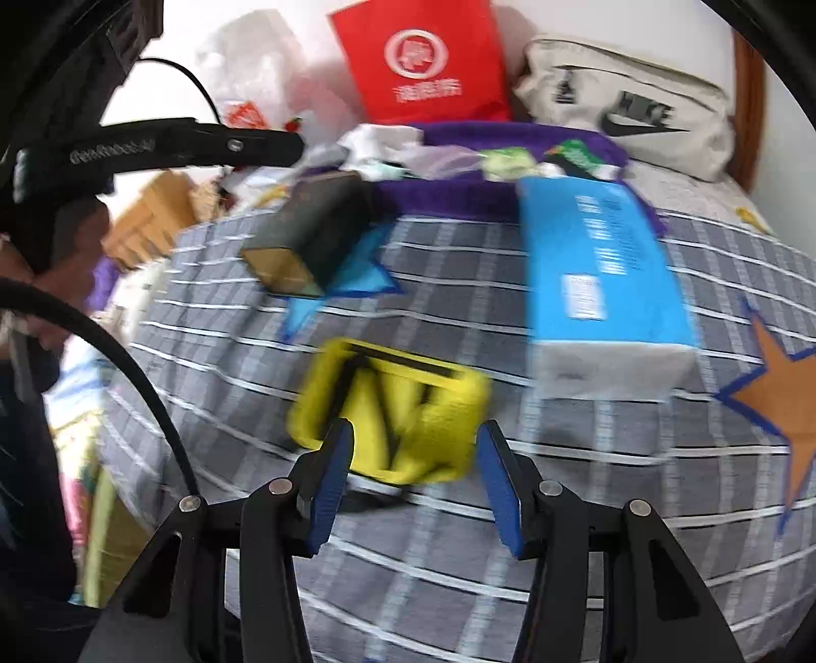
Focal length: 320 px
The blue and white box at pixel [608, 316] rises six centimetres from the bed.
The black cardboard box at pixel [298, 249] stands six centimetres high.
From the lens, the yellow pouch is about sixteen centimetres away.
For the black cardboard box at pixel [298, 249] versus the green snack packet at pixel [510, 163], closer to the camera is the black cardboard box.
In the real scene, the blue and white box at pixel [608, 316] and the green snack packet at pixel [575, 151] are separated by twenty-nine centimetres, point to point.
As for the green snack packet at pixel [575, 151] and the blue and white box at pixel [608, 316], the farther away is the green snack packet.
